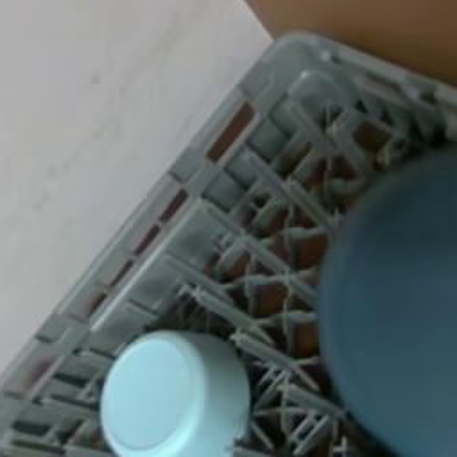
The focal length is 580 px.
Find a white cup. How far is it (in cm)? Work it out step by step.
Location: (174, 396)
Endpoints: (101, 409), (250, 409)
Apparent size = 250 - 101 = 149 px
Actual size ≈ 11.1 cm
Depth = focal length * actual size / apparent size = 580 * 11.1 / 149 = 43.2 cm
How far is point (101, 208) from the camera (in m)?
0.594
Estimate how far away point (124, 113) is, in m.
0.564
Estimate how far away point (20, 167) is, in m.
0.526
